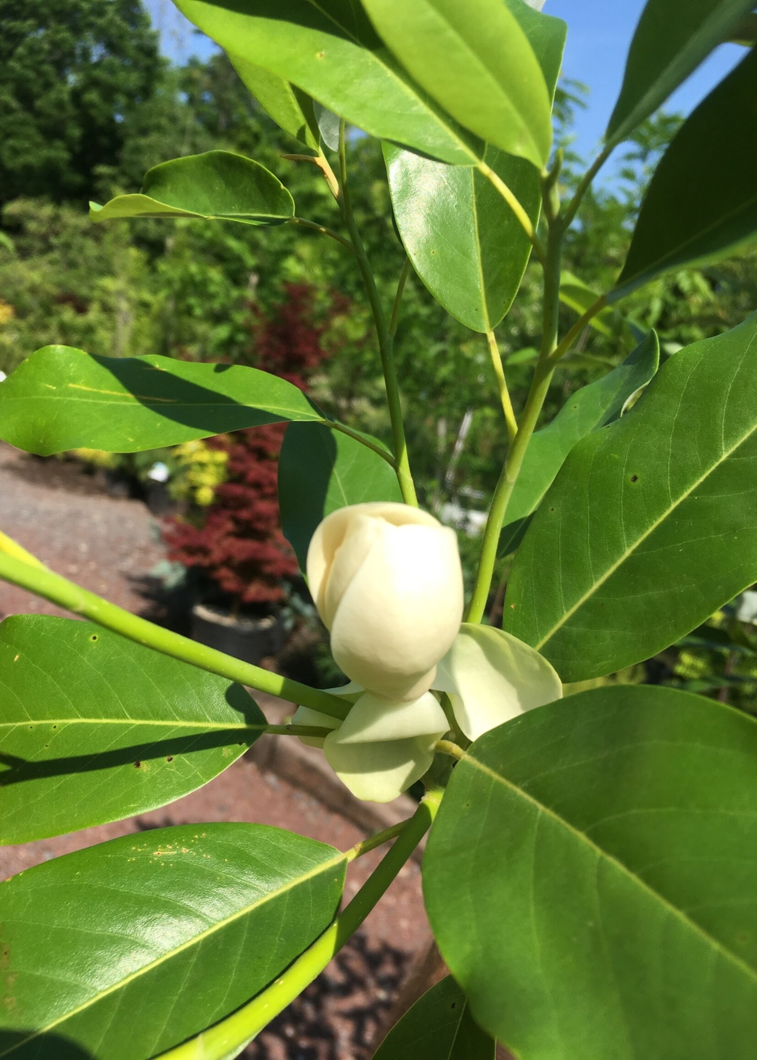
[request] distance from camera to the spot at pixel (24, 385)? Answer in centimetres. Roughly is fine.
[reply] Around 30 cm.
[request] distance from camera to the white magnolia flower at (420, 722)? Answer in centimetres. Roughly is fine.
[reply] Around 24 cm.
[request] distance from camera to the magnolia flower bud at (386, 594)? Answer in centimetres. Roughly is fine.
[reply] Around 22 cm.
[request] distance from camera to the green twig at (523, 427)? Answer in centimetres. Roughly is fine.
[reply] Around 28 cm.
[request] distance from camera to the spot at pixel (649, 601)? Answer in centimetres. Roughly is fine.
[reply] Around 28 cm.
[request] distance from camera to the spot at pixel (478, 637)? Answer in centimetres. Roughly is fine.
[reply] Around 26 cm.
